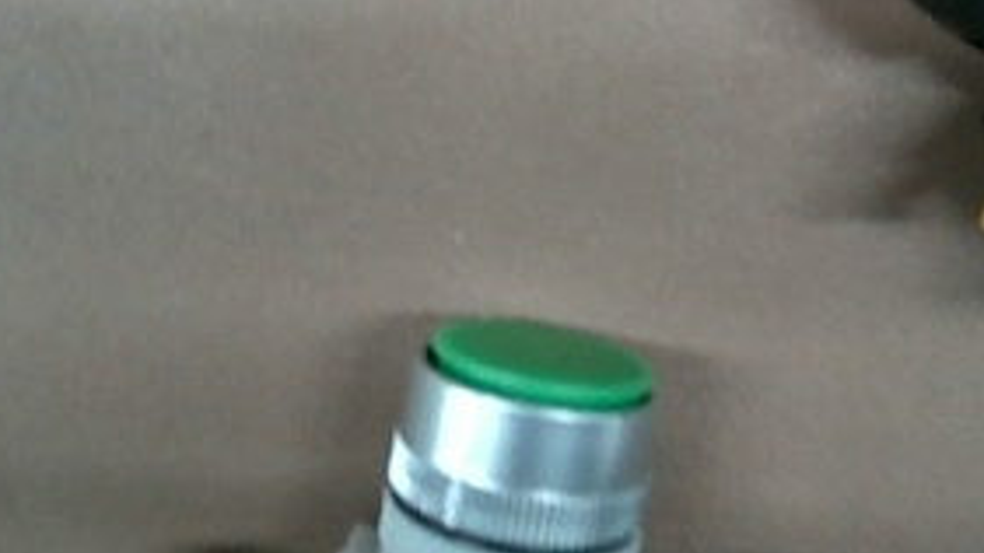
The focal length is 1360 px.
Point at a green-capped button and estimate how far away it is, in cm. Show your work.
Pixel: (534, 362)
Edges: (431, 345), (652, 382)
Apparent size = √((652 − 431)² + (382 − 345)²) = 224 px
Real size ≈ 2.3 cm
Depth = focal length × real size / apparent size = 1360 × 2.3 / 224 = 14.0 cm
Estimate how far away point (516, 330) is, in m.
0.15
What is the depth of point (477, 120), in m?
0.15
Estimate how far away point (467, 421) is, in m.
0.14
